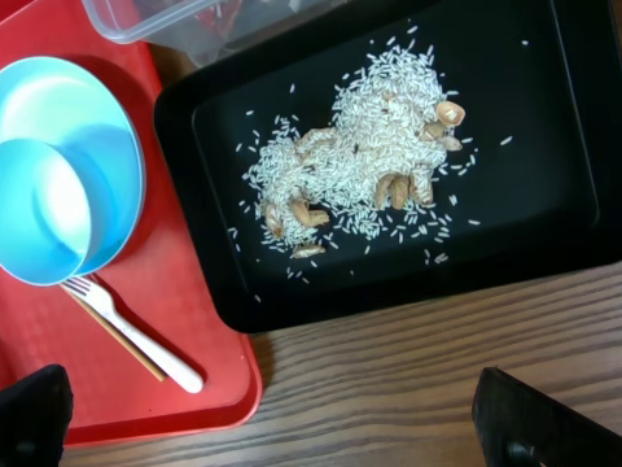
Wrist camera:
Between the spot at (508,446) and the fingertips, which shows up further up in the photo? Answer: The fingertips are further up in the photo.
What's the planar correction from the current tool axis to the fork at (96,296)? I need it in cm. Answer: Go 16.2cm left and 14.1cm down.
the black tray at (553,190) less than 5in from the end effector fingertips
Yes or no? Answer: no
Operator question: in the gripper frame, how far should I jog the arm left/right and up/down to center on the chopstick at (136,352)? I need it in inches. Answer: It's 4.9in left and 7.3in down.
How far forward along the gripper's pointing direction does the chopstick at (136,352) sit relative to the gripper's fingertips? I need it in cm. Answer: That'd be 23.0cm.
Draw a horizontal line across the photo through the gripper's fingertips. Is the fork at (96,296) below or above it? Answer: In the photo, the fork at (96,296) is above the gripper's fingertips.
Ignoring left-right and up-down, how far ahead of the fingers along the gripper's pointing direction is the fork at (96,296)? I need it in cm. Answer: 25.1cm from the fingertips.
